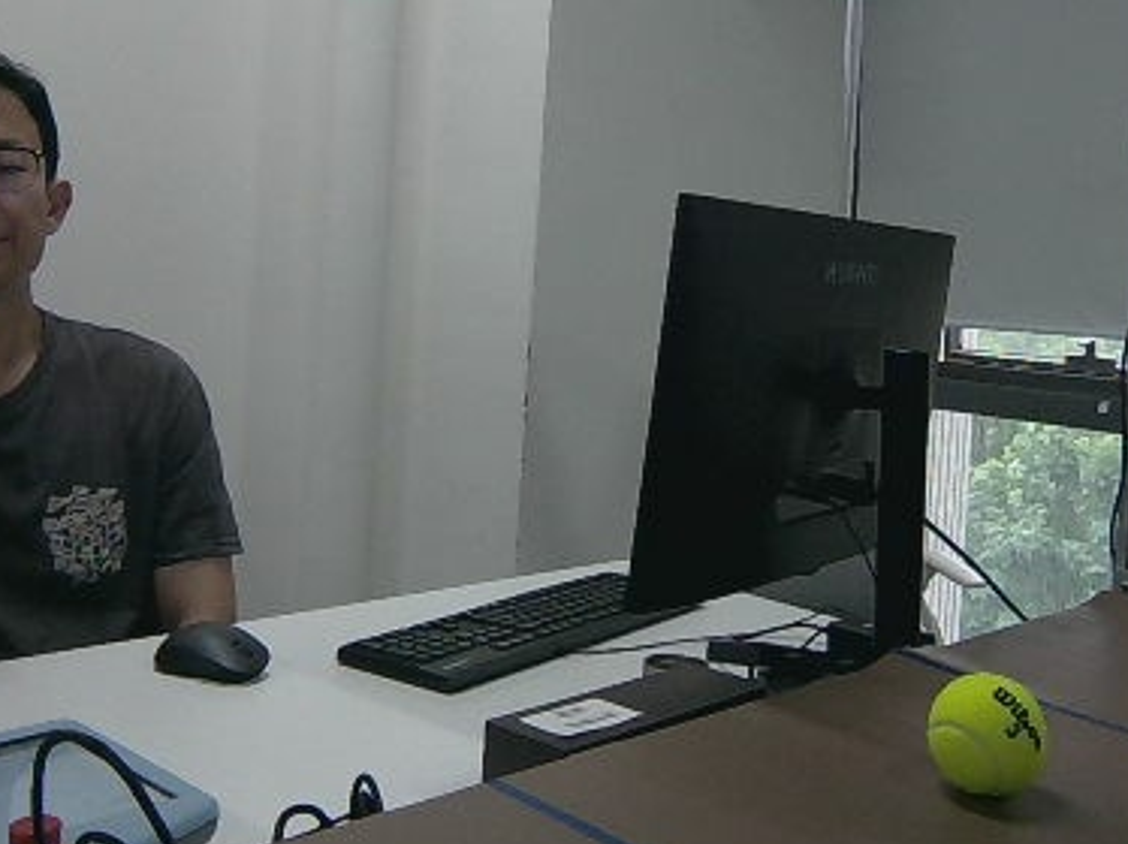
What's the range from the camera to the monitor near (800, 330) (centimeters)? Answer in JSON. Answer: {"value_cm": 118.0}
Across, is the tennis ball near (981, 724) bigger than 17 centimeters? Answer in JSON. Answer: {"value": false}
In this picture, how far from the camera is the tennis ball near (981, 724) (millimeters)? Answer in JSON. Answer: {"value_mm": 796}
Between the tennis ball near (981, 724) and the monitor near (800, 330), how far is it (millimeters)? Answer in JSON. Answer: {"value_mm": 445}
